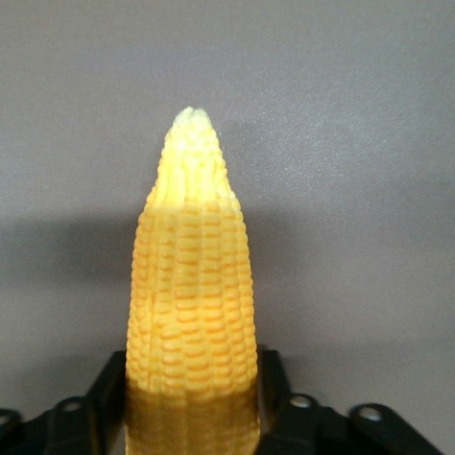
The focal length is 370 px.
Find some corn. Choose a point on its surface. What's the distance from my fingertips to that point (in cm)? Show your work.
Where the fingertips would meet: at (196, 367), depth: about 16.4 cm
Corn: at (192, 347), depth: about 12.0 cm
Forward = object depth - fingertip depth = 12.0 - 16.4 = -4.4 cm
Right of the fingertips: about 0.1 cm
Down from the fingertips: about -2.2 cm
Total distance = sqrt(forward^2 + right^2 + down^2) = sqrt((-4.4)^2 + 0.1^2 + (-2.2)^2) = 4.9 cm
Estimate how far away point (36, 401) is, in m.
0.16
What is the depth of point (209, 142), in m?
0.13
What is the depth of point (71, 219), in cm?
14.8
